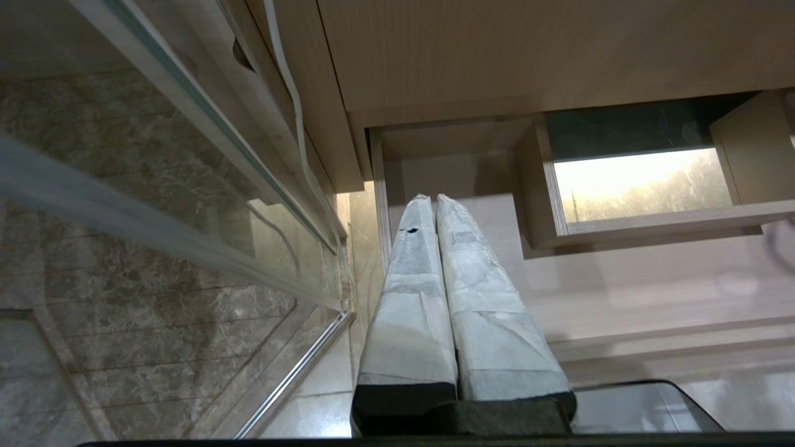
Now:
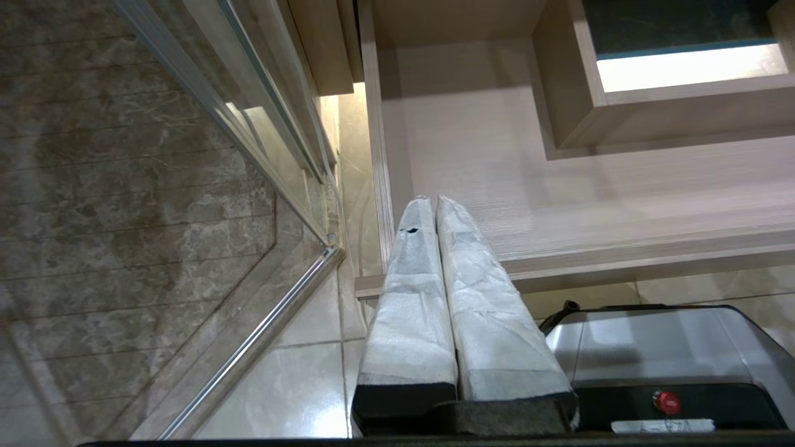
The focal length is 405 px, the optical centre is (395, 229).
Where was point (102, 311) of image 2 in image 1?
[148, 365]
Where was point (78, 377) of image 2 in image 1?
[130, 422]
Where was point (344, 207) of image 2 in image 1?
[354, 273]
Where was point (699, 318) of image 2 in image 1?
[645, 395]
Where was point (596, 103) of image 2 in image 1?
[560, 233]
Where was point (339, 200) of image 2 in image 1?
[350, 268]
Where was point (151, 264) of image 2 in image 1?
[189, 324]
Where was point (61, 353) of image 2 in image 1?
[115, 402]
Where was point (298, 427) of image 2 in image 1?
out of view
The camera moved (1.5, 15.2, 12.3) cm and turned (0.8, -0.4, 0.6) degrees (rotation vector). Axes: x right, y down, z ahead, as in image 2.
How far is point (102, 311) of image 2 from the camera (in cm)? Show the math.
Match in image 1: (148, 365)
Lens distortion: small
Without the rotation = (148, 365) rotated by (-0.8, 0.4, -0.6) degrees = (152, 373)
Disparity in y = 373 - 311 = 62 px
Pixels from centre = 373 - 229 = 144 px
Depth = (focal length · move down - pixels from centre · move ahead) / disparity = (405 · 15.2 - 144 · 12.3) / 62 = (6156 - 1771.2) / 62 = 4384.8 / 62 = 70.7 cm
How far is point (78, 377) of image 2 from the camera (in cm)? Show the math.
Match in image 1: (130, 422)
Lens distortion: small
Without the rotation = (130, 422) rotated by (-0.8, 0.4, -0.6) degrees = (134, 431)
Disparity in x = 134 - 78 = 56 px
Pixels from centre = 134 - 395 = -261 px
Depth = (focal length · move right - pixels from centre · move ahead) / disparity = (405 · 1.5 - (-261) · 12.3) / 56 = (607.5 - (-3210.3)) / 56 = 3817.8 / 56 = 68.2 cm
